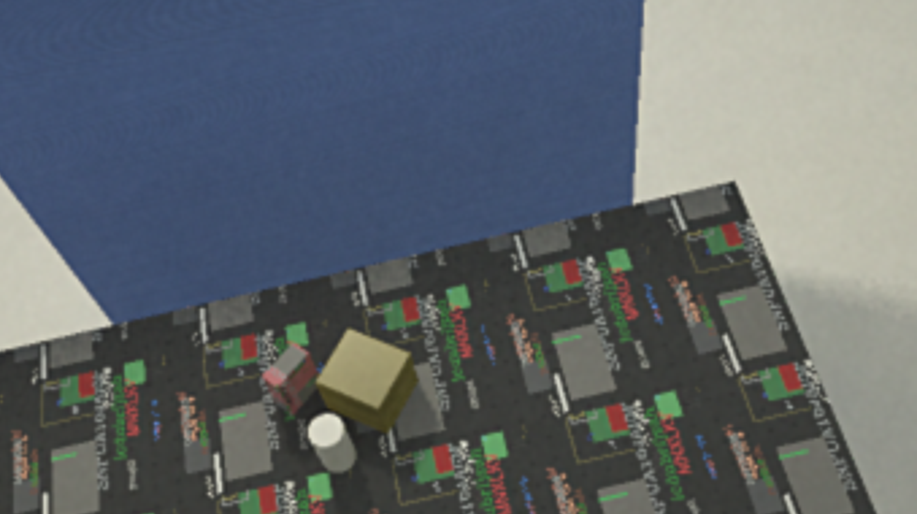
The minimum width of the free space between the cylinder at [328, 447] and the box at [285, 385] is 5.0 cm.
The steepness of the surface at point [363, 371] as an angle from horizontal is 0 deg.
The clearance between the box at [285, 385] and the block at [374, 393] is 2.0 cm.
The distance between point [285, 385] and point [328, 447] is 8.3 cm.
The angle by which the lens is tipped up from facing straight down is 33 deg.
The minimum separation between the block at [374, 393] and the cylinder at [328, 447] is 2.3 cm.
